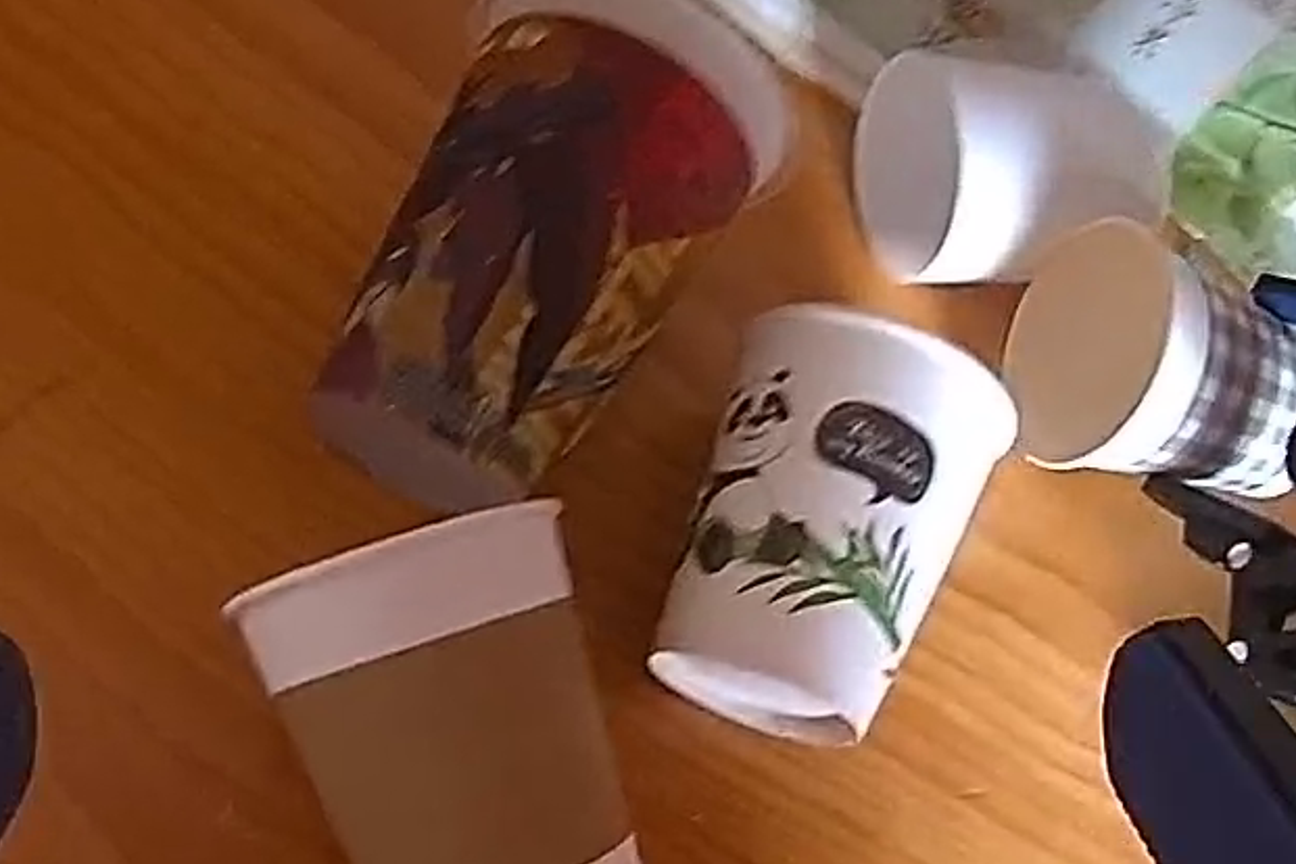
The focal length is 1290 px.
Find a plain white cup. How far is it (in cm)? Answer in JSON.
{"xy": [992, 163], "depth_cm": 34.1}
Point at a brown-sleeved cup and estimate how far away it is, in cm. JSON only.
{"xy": [439, 737], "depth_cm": 22.0}
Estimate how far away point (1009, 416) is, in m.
0.29
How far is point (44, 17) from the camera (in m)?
0.34
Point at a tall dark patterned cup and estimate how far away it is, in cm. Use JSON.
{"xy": [543, 236], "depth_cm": 27.1}
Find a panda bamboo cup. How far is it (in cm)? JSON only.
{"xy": [835, 518], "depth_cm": 26.5}
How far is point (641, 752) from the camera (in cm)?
28.6
